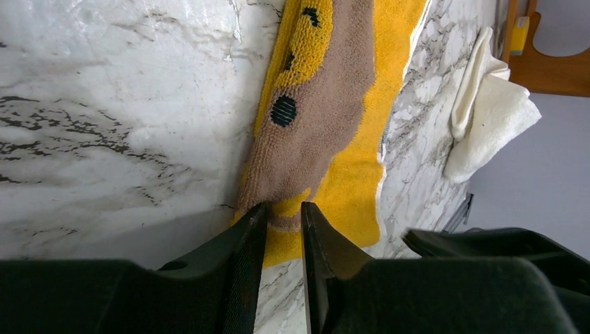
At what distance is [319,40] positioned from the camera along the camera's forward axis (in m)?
0.13

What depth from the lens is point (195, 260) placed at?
7.7 centimetres

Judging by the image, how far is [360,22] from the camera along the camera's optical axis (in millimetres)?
148

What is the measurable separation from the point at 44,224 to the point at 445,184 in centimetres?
53.3

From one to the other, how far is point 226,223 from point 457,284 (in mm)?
119

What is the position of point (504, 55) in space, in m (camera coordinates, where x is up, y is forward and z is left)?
(0.198, 0.511, -0.354)

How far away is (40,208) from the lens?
0.08m

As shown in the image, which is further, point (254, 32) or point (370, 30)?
point (370, 30)

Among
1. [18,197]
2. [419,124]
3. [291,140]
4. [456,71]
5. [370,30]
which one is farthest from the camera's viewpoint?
[456,71]

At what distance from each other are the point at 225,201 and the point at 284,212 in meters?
0.04

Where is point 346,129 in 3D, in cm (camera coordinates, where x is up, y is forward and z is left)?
(2.4, 17.5, -2.8)

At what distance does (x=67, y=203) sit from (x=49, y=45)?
4.3 cm

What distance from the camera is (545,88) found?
1.746ft

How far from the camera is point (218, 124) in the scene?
0.396 ft

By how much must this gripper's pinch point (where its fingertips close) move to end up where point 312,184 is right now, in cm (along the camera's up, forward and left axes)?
(1.1, 1.6, -1.5)

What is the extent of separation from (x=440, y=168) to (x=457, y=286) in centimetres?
45.3

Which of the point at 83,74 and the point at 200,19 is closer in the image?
the point at 83,74

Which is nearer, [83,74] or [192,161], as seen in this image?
[83,74]

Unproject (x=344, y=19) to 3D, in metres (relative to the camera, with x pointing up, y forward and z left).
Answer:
(0.069, 0.137, -0.021)

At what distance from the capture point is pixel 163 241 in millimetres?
116

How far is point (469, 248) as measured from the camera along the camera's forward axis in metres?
0.17

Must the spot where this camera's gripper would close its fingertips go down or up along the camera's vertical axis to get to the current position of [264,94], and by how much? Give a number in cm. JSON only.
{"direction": "up", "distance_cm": 5.2}

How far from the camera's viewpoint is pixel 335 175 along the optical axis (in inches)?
7.29

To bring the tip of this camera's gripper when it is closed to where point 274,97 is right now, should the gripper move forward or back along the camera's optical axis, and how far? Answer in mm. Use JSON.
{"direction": "back", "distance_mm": 22}

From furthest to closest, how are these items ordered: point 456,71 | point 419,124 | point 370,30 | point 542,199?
1. point 542,199
2. point 456,71
3. point 419,124
4. point 370,30

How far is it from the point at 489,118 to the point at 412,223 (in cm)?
18.4

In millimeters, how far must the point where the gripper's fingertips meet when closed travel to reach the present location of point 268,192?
12
